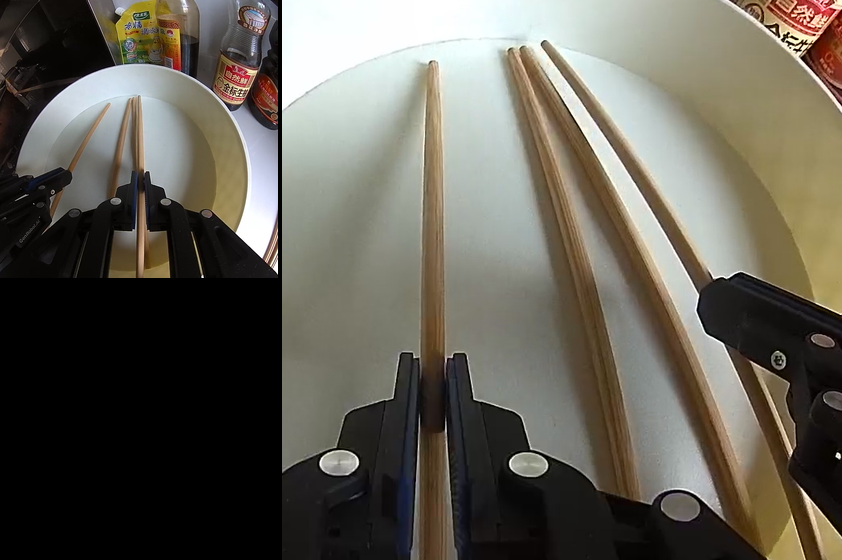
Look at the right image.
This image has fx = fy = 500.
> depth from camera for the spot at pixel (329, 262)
Somewhere near 0.147m.
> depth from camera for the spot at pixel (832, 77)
Somewhere near 0.283m.
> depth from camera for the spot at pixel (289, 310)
Somewhere near 0.137m.
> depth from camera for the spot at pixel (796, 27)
Somewhere near 0.230m.
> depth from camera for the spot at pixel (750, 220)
Somewhere near 0.215m.
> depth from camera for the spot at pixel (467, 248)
Somewhere near 0.165m.
